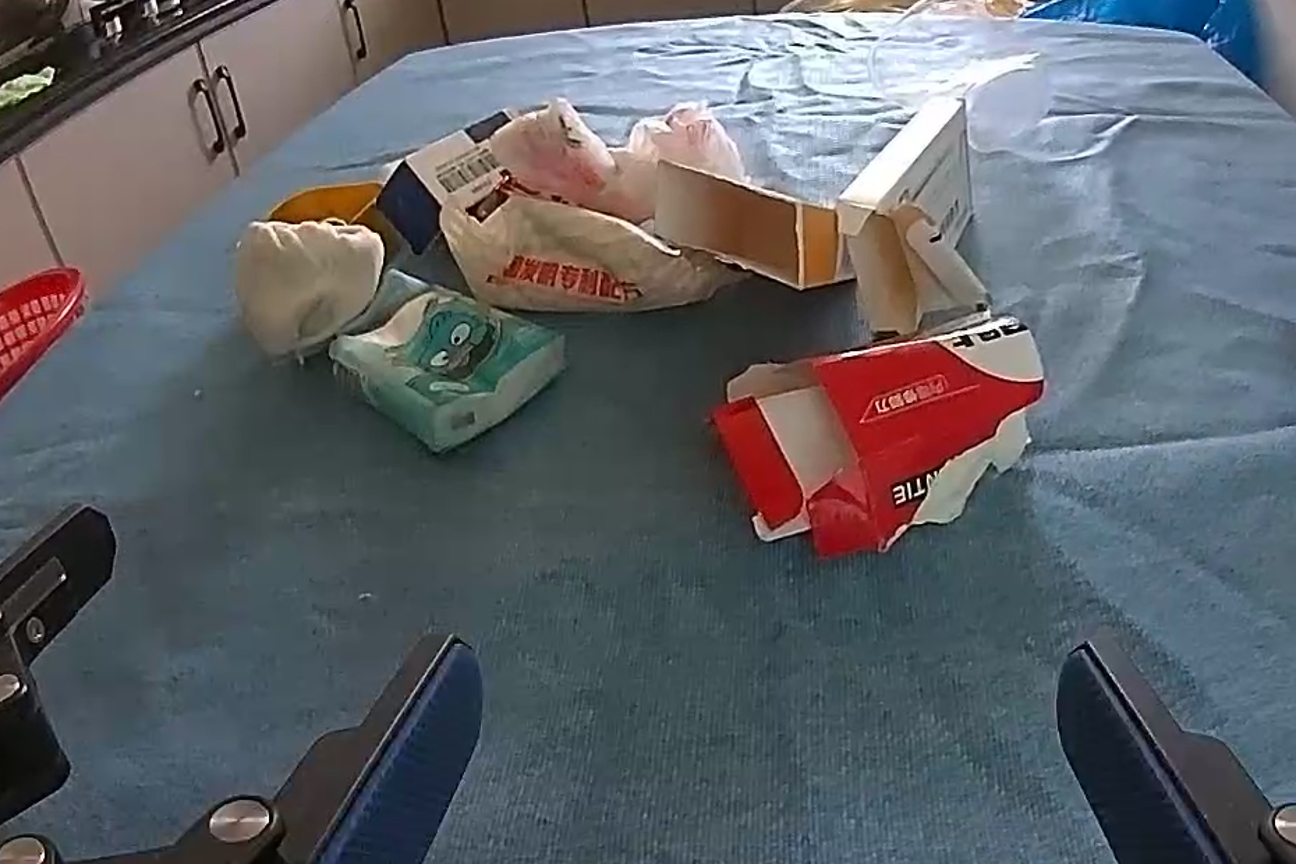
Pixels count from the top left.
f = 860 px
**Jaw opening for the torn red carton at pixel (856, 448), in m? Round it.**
About 0.05 m across.

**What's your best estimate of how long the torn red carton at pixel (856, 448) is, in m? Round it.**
Roughly 0.08 m.

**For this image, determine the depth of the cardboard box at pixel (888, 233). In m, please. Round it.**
0.27 m, roughly.

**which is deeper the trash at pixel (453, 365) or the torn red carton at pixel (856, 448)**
The trash is further away.

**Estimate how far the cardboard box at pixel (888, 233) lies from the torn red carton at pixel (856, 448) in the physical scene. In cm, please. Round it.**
Close to 9 cm.

